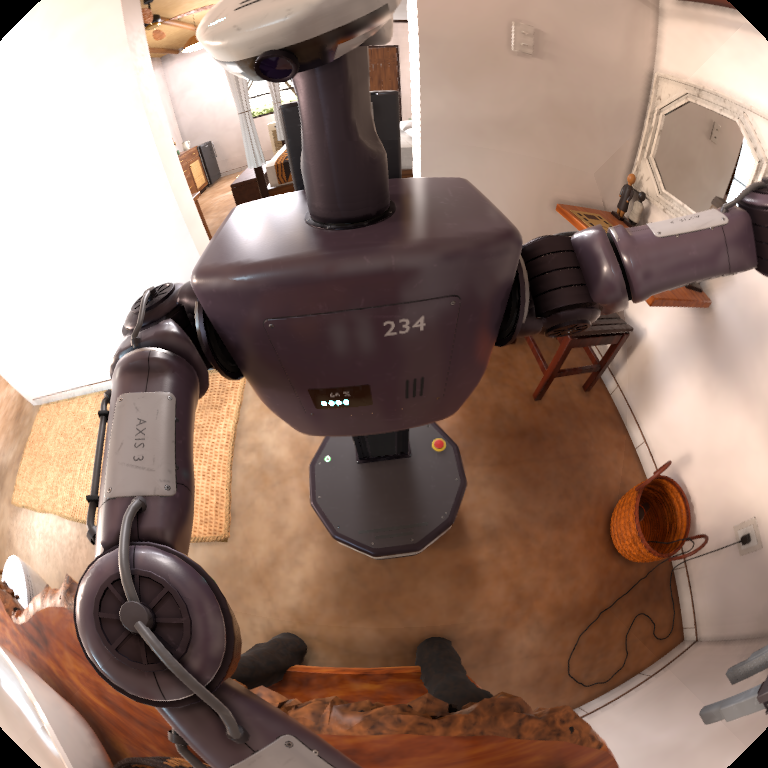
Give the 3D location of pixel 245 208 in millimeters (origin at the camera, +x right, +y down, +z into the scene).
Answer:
(-151, -191, 277)

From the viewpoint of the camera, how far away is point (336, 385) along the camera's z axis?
30.7 centimetres

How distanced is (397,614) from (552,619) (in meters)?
0.599

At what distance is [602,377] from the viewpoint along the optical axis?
4.657 feet

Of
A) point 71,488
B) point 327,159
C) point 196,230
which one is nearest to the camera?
point 327,159

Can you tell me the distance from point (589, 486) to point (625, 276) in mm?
1234

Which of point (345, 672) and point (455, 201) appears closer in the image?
point (455, 201)

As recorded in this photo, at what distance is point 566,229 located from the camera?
112.5 cm

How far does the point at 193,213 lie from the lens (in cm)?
96.8

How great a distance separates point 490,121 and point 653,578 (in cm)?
194.3

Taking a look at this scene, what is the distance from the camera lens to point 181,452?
7.27 inches

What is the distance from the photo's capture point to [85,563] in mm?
905

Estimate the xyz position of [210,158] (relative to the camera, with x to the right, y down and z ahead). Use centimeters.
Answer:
(-315.2, -409.7, 396.5)

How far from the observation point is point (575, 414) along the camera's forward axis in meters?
1.318

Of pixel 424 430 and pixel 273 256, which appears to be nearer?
pixel 273 256

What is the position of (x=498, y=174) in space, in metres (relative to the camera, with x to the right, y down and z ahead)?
(0.431, -0.788, 0.928)

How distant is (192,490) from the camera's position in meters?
0.184

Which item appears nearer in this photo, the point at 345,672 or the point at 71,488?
the point at 345,672

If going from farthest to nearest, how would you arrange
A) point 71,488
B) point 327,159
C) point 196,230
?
point 71,488 → point 196,230 → point 327,159

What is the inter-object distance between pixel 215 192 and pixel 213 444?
4701 millimetres

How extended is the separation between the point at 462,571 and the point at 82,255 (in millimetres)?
2101

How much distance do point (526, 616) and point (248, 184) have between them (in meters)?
4.124

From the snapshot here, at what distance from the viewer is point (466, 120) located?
75.6 cm
